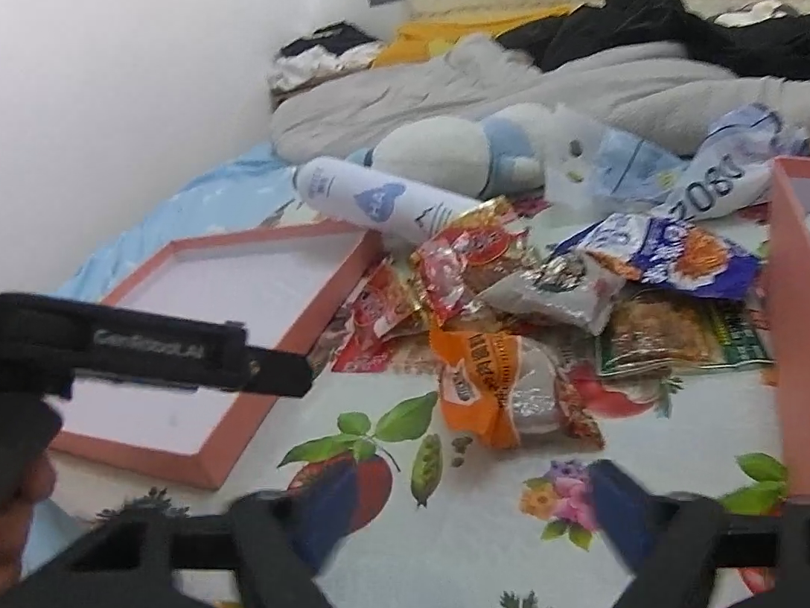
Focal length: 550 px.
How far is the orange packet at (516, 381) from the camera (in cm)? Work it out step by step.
Actual span ≈ 6.8 cm
Opposite edges: (516, 335), (516, 446)
Span in pixels = 446 − 335 = 111 px
Distance = focal length × actual span / span in pixels = 550 × 6.8 / 111 = 33.7 cm
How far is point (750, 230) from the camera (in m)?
0.483
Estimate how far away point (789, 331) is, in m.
0.285
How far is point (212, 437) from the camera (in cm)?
32.1
